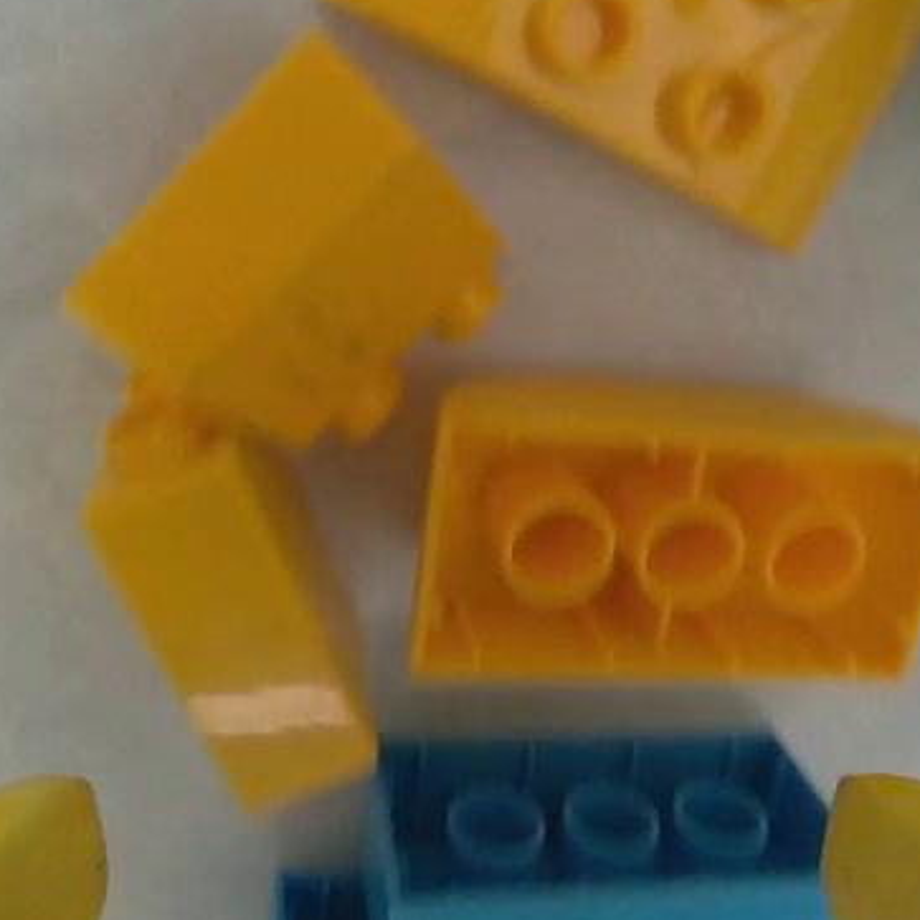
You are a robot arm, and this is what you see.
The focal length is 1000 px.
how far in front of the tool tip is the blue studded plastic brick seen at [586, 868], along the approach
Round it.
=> The blue studded plastic brick seen at [586, 868]: 2 centimeters.
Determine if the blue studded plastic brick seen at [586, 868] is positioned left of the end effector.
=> no
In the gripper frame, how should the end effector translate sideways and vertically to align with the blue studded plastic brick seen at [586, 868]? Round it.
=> Aligning the claw with the blue studded plastic brick seen at [586, 868] in the gripper frame takes 2 centimeters to the right and 3 centimeters down.
